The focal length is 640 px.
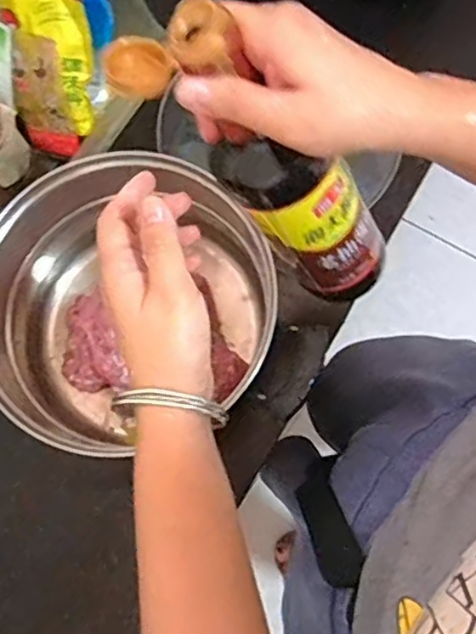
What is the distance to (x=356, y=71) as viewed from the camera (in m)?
0.30

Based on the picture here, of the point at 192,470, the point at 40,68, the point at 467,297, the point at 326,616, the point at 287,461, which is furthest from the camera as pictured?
the point at 467,297

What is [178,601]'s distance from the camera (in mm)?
313

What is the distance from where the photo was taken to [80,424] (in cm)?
61.7

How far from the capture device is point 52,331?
0.64 m

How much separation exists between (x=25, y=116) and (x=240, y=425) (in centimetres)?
38.1

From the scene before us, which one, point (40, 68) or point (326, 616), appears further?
point (40, 68)

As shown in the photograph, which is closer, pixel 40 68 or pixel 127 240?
pixel 127 240

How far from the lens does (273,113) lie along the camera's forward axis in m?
0.29

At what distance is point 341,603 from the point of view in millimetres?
451

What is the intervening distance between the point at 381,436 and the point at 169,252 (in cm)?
25.0

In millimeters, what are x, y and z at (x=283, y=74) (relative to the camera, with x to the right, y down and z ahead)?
(22, -113, 294)

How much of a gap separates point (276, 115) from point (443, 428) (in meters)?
0.26

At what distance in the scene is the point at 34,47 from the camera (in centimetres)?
60.6

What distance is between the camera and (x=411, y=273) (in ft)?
4.67

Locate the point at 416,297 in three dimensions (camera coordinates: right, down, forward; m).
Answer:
(0.403, -0.045, 1.428)

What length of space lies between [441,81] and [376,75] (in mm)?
37

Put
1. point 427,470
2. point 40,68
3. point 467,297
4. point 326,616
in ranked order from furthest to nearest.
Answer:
point 467,297 → point 40,68 → point 326,616 → point 427,470

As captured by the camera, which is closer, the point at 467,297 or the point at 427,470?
the point at 427,470

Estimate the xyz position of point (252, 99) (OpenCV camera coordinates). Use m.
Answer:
(0.007, -0.101, 0.294)

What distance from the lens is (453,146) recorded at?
31.0cm

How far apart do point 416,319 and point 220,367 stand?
95.2cm

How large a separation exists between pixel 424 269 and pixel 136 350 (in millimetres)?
1186
